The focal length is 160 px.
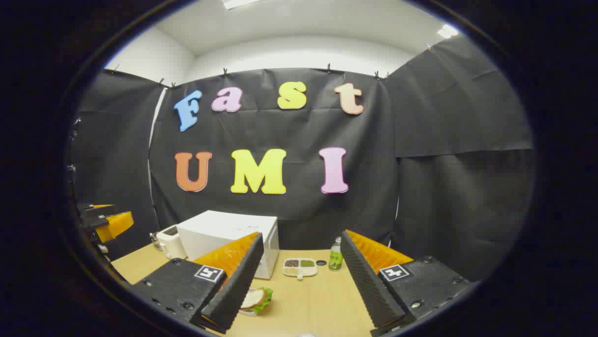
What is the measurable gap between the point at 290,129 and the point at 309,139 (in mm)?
138

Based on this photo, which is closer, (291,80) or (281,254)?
(281,254)

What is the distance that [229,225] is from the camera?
0.606 m

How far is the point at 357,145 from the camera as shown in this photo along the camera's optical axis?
91.7 centimetres

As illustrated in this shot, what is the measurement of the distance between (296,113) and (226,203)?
0.791m

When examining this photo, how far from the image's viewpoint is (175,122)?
2.961 ft

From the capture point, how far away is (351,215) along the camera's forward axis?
91.7cm

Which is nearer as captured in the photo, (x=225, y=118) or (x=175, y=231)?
(x=175, y=231)

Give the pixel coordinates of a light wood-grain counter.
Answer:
(319,301)

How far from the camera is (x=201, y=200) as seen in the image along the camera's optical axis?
909 mm

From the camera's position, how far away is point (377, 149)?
923mm

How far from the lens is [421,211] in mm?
684

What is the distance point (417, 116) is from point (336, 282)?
1060mm

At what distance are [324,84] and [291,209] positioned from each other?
3.191 ft

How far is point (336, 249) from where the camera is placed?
1.817 feet

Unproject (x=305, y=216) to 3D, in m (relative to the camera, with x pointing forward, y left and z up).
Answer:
(0.919, -0.043, -0.333)

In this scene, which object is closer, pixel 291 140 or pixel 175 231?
pixel 175 231

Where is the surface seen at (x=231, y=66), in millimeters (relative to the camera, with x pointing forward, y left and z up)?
(944, 547, 951)
